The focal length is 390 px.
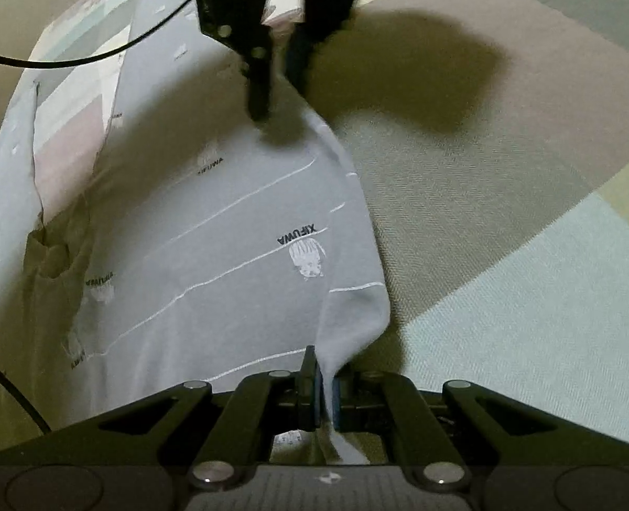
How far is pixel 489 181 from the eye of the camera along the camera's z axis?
16.4cm

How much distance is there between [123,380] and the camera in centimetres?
18.1

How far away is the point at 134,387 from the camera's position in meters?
0.177

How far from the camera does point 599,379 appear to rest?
11.1 centimetres

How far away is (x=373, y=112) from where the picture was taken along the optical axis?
0.675 feet

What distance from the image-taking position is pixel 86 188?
275 millimetres

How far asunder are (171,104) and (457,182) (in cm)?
23.7

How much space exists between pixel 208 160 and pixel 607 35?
0.951 feet

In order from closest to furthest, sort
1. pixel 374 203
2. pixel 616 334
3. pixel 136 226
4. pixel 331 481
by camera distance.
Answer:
pixel 331 481 → pixel 616 334 → pixel 374 203 → pixel 136 226

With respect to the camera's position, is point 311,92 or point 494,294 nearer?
point 494,294

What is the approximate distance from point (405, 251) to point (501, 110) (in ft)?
0.321

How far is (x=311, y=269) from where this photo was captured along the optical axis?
0.174m

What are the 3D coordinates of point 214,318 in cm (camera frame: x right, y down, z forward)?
(-4.8, 3.0, 18.1)

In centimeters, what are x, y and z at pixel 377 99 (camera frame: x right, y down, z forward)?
(3.6, -9.0, 21.0)

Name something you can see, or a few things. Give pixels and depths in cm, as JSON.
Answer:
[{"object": "patchwork bedcover", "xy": [527, 200], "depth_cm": 15.3}]

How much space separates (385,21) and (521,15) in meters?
0.103

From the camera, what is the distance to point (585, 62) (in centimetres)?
17.5

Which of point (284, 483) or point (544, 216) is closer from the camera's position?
point (284, 483)
